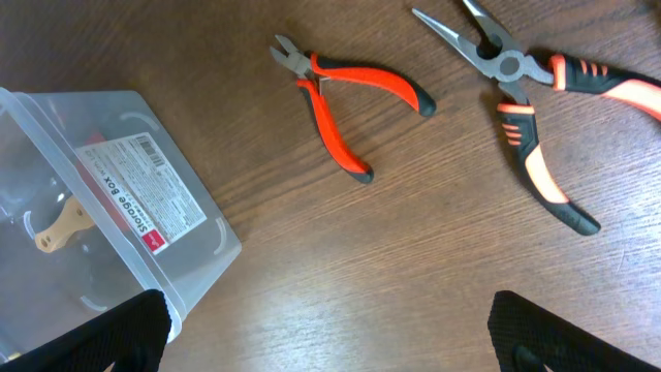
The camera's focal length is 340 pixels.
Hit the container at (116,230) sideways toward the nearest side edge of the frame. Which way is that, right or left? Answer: left
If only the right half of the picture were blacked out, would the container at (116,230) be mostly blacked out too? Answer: no
